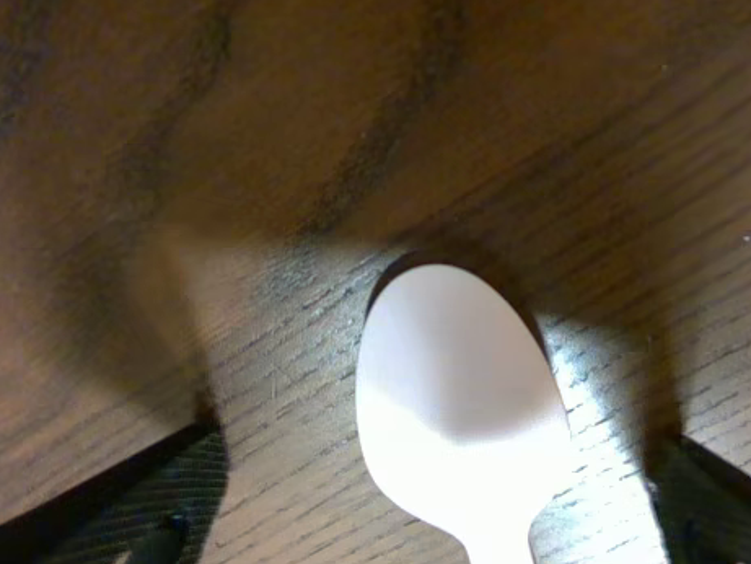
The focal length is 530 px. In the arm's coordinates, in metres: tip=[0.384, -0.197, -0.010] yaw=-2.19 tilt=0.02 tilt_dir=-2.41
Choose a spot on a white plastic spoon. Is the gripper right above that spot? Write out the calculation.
White plastic spoon: pixel (463, 429)
Spot straight below the gripper: (433, 472)
Error right in the image ≈ 0.005 m
Error up in the image ≈ 0.011 m
Image right, in the arm's axes = (cos(yaw), sin(yaw)) = (cos(-2.19), sin(-2.19)) = (-0.580, -0.814)
Image up, in the arm's axes = (-sin(yaw), cos(yaw)) = (0.814, -0.580)
Move = error right * image right + error up * image up = 0.005 * (-0.580, -0.814) + 0.011 * (0.814, -0.580) = (0.006, -0.010) m
Target = tip + move = (0.384, -0.197) + (0.006, -0.010) = (0.390, -0.207) m
Distance to move = sqrt(0.006^2 + (-0.010)^2) = 0.012 m
Lined up (within 0.02 m)? 0.012 < 0.02, so yes
